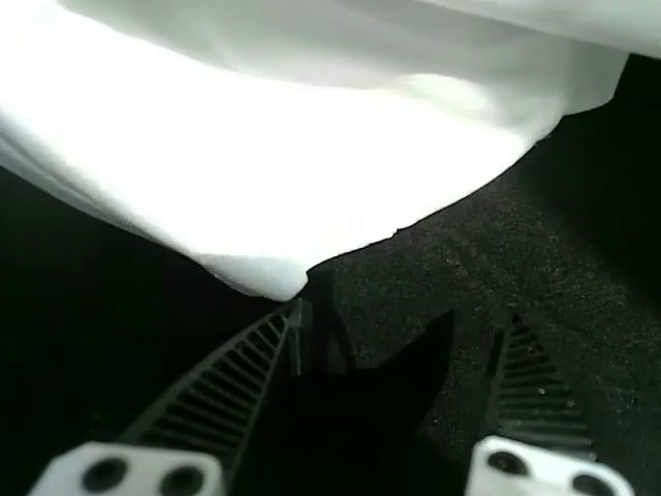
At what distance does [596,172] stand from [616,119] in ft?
0.056

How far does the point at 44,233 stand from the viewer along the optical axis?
0.535 ft

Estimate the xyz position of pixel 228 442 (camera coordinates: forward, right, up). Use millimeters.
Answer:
(87, -18, -37)

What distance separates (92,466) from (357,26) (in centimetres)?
12.7

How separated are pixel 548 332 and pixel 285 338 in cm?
10.6

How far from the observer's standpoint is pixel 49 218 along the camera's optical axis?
6.37 inches

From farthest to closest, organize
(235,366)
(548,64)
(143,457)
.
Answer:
1. (548,64)
2. (235,366)
3. (143,457)

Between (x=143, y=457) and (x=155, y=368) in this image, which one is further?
(x=155, y=368)

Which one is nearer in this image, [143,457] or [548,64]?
[143,457]

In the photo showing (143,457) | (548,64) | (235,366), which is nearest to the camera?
(143,457)

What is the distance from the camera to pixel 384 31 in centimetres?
14.0

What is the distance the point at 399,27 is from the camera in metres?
0.139

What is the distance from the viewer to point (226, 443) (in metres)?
0.087

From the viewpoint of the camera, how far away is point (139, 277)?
167 millimetres

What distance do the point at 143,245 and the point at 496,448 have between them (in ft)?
0.428

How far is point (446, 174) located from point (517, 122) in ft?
0.088

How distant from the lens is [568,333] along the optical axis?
0.562 feet

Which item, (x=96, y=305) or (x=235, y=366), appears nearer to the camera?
(x=235, y=366)

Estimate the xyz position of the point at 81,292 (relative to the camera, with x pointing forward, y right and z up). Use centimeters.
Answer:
(16.9, -8.8, -1.8)

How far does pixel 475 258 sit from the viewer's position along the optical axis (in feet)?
0.533

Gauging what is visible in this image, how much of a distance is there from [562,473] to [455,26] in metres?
0.119

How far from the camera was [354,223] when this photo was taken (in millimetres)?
160

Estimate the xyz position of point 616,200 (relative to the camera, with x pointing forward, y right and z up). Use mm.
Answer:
(156, 96, 13)
